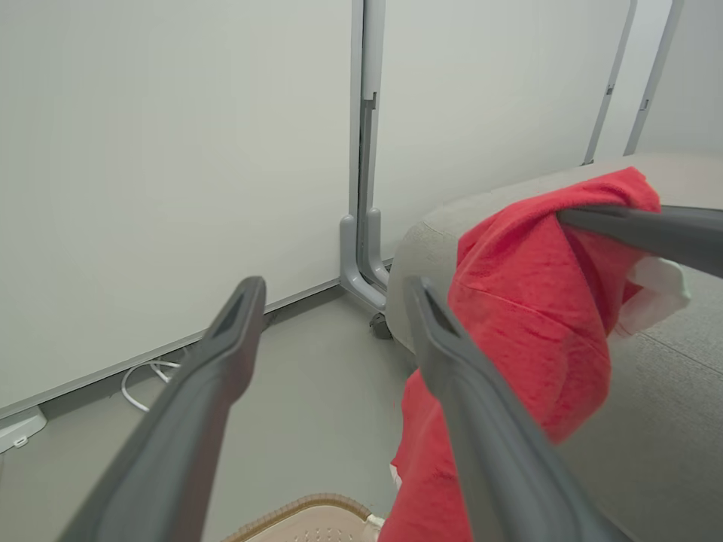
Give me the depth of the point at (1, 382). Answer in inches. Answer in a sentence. From the viewpoint of this photo, the point at (1, 382) is 21.2 in away.
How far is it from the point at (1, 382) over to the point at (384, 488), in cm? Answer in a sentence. As the crow flies, the point at (1, 382) to the point at (384, 488) is 62.6 cm.
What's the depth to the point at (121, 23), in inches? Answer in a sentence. The camera is separated from the point at (121, 23) by 17.7 in.
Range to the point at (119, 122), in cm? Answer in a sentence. From the lens, the point at (119, 122) is about 49.6 cm away.
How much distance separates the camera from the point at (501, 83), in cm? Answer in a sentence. The camera sees the point at (501, 83) at a depth of 96.1 cm.
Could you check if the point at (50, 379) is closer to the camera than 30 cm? No
